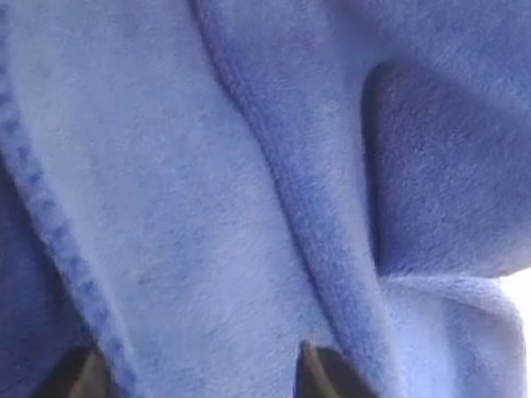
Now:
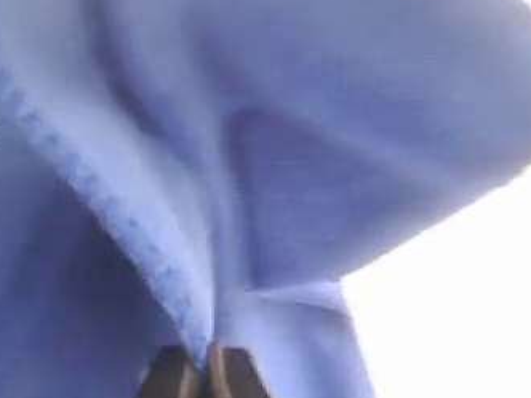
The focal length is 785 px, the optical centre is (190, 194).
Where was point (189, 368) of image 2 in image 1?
on the gripper
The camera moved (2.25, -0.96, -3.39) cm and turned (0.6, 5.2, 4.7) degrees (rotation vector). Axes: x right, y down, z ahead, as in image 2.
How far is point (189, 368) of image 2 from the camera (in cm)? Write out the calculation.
Match in image 1: it moves with the camera, so can't triangulate
Estimated depth ≈ 10.6 cm
